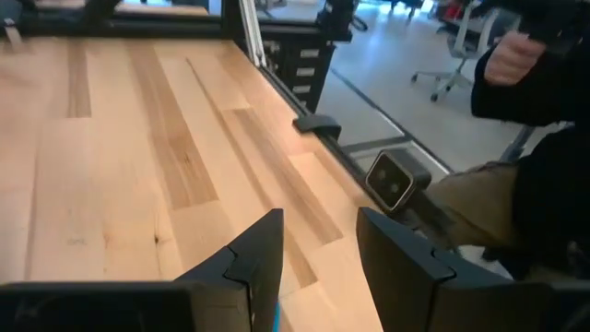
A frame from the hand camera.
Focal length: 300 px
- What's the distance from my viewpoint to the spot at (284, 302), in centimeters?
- 21 cm
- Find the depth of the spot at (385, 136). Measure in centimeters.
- 206 cm
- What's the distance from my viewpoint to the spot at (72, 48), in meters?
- 0.42 m
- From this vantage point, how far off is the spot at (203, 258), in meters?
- 0.22 m
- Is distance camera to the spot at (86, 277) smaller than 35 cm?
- yes
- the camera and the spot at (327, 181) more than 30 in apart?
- no
